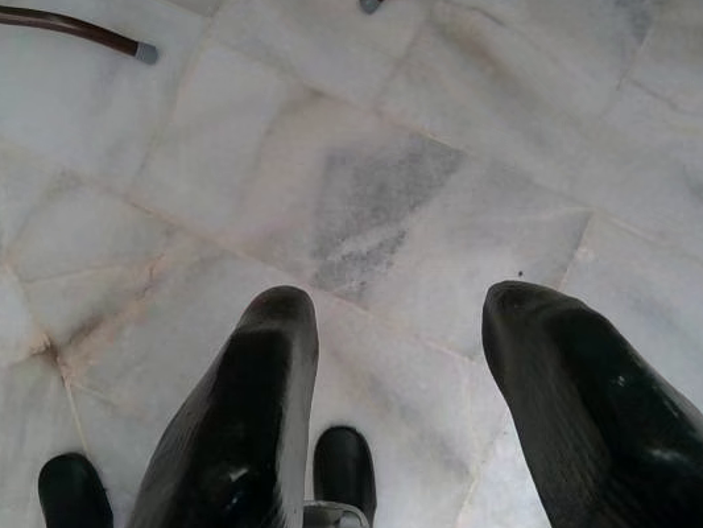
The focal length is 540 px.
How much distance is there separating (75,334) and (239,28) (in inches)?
19.25

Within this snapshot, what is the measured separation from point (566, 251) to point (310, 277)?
33.2 cm

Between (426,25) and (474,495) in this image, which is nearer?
(474,495)

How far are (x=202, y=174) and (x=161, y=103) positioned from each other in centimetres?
13.0

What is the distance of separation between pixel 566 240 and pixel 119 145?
2.051ft

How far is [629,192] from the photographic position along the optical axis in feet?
2.290

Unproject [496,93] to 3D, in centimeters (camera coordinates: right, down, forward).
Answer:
(19.9, -23.5, 73.3)

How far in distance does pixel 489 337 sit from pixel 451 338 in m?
0.580

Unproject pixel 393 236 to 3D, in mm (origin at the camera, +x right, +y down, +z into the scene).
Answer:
(55, -35, 697)

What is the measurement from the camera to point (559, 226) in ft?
2.268

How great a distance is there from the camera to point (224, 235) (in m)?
0.710

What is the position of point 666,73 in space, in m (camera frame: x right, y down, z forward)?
(0.434, -0.263, 0.733)

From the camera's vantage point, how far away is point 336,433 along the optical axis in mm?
642

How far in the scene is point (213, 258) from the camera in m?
0.705

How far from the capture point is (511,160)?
0.712 meters

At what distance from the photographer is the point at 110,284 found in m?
0.702

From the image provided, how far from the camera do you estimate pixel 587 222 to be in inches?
27.22

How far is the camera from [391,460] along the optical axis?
640 mm

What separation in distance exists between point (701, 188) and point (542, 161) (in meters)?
0.207
